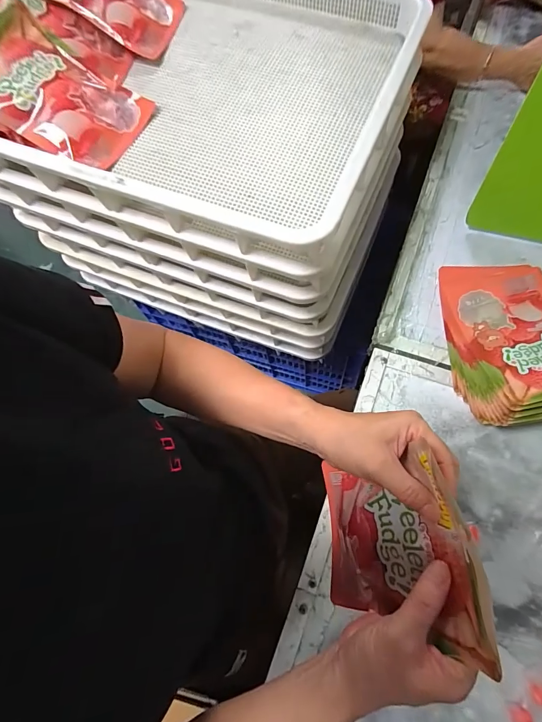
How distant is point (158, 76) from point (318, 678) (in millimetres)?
794

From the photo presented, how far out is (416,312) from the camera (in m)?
0.569

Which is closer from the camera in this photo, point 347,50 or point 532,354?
point 532,354

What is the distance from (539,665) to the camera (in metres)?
0.362

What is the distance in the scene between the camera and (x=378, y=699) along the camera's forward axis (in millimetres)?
227

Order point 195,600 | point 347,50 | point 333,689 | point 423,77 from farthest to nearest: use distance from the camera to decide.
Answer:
1. point 423,77
2. point 347,50
3. point 195,600
4. point 333,689

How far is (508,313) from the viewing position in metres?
0.512

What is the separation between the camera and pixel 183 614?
49.4 centimetres

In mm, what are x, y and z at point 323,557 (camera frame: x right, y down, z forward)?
(73, 260, 444)

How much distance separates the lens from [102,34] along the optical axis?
0.584 metres

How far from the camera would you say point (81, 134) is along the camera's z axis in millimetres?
530

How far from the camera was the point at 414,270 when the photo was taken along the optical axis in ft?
1.967

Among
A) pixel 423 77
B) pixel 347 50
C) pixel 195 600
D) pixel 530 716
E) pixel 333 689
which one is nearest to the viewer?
pixel 333 689

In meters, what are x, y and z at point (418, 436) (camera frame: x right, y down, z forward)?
(0.122, 0.063, 0.274)

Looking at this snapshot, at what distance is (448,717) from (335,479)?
0.299 meters

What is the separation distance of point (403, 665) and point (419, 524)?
0.093m

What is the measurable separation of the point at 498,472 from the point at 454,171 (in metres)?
0.563

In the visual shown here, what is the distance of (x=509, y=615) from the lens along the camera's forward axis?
38.9 centimetres

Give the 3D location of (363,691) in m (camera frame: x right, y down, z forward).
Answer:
(0.066, 0.232, 0.228)

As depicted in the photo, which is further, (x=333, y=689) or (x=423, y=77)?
(x=423, y=77)

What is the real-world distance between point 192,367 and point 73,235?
0.473 metres

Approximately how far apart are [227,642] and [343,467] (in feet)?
1.206

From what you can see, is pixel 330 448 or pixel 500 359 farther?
pixel 500 359
